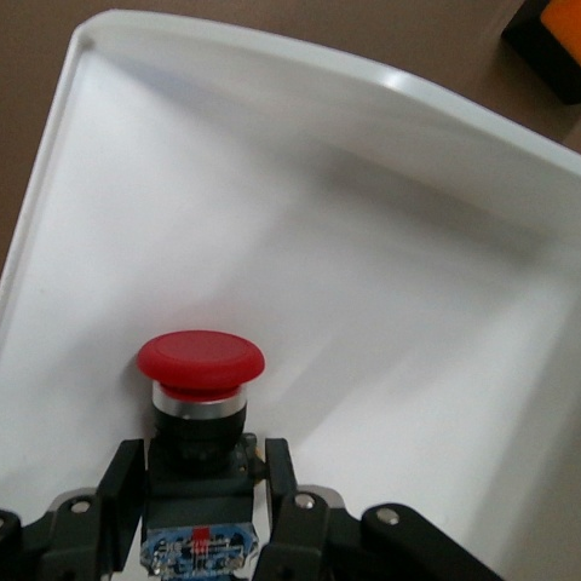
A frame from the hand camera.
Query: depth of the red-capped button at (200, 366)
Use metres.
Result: 0.137 metres.
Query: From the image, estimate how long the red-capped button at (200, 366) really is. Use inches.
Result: 1.5 inches.
